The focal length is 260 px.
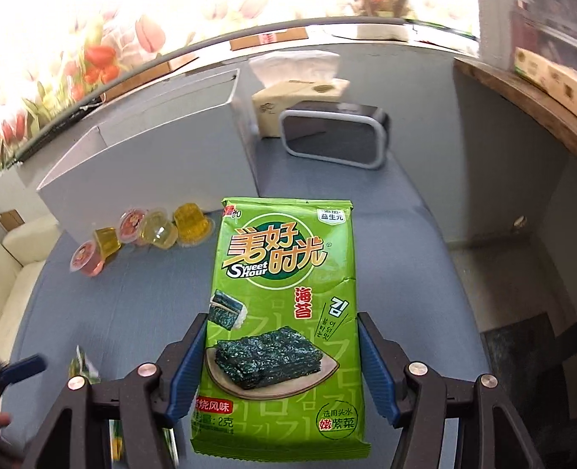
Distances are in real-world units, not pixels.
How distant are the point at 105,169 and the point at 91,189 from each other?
39mm

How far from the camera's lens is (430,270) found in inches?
7.88

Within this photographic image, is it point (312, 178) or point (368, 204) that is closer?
point (368, 204)

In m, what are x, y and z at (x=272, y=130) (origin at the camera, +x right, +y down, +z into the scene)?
(-0.025, -0.165, 0.388)

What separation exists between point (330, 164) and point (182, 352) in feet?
0.959

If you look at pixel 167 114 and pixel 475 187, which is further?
pixel 475 187

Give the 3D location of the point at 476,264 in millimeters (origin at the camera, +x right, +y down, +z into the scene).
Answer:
(751, 105, 832)

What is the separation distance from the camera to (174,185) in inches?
10.21

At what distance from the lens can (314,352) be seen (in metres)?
0.099

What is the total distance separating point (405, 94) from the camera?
496mm

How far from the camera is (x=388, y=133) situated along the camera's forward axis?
11.22 inches

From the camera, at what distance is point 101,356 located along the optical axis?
18.3 centimetres

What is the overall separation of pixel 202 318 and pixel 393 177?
268 millimetres

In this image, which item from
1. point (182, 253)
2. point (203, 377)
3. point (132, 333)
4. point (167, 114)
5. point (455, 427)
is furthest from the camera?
point (167, 114)

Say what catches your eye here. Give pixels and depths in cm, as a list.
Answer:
- seaweed pack (285, 318): 10.9 cm

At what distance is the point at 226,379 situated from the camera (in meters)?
0.091

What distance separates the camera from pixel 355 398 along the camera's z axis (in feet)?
0.283

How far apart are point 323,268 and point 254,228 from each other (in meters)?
0.042
